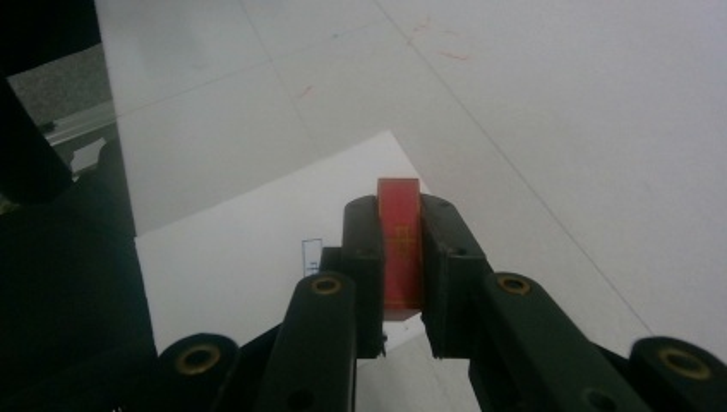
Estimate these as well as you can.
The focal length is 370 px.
When you look at this photo, can you tell me which of the two, the white paper sheet near (247,239) or the point at (175,26), is positioned farther away from the camera that took it? the point at (175,26)
Can you estimate how far the point at (532,186) is from the white paper sheet near (247,239), in cm? No need to be exact. 15 centimeters
Which object lies further away from the lens, the point at (21,390) or the point at (381,208)? the point at (21,390)
